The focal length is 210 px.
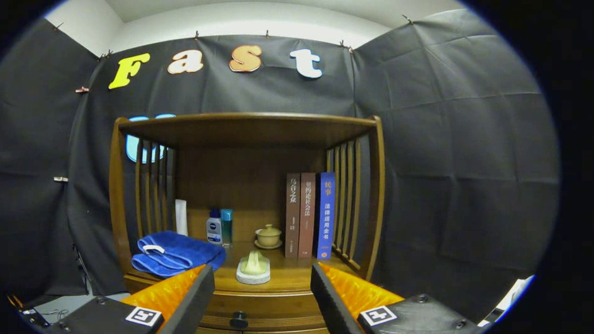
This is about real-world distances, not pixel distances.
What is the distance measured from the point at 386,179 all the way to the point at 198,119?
0.940 meters

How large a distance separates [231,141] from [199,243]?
332mm

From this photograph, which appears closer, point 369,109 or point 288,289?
point 288,289

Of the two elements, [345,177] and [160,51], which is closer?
[345,177]

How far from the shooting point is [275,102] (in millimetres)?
1137

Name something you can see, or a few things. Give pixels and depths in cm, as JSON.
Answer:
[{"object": "brown wooden cabinet", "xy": [248, 212], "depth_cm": 66.4}, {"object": "saucer", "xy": [268, 246], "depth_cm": 57.8}, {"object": "bench", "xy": [292, 276], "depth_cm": 40.5}, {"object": "scrub brush", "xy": [253, 267], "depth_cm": 37.4}, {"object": "folded blue towel", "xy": [177, 253], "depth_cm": 36.0}]

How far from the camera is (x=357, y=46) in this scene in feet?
4.519

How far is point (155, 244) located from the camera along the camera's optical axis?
36.0 cm

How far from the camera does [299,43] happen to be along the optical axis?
1.283 m

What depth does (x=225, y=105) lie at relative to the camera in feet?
3.489

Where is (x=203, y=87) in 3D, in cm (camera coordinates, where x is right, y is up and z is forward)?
(-52.6, 55.3, 104.7)

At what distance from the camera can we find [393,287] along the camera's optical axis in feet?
2.530

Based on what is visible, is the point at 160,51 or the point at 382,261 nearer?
the point at 382,261

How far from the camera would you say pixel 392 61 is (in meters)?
1.013

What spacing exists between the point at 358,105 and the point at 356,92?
0.390 feet

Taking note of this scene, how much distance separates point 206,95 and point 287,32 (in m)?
0.920

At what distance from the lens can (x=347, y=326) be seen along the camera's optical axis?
0.197 ft

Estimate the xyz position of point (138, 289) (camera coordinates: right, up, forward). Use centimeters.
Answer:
(-33.5, -30.3, 26.9)
